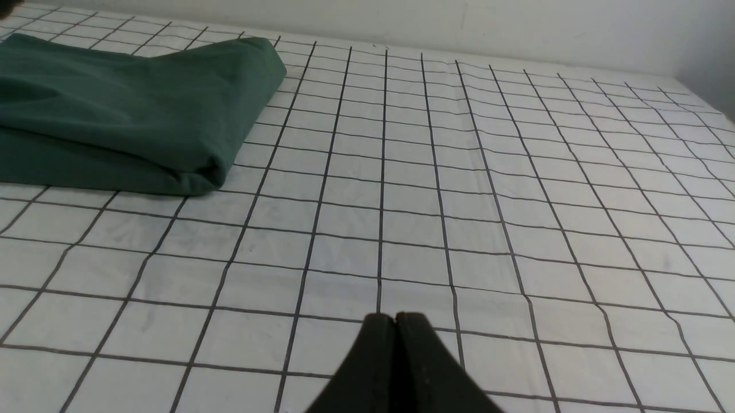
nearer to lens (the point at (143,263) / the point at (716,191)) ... The point at (143,263)
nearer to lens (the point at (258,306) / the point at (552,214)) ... The point at (258,306)
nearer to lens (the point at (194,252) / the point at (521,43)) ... The point at (194,252)
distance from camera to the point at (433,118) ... 56.0 cm
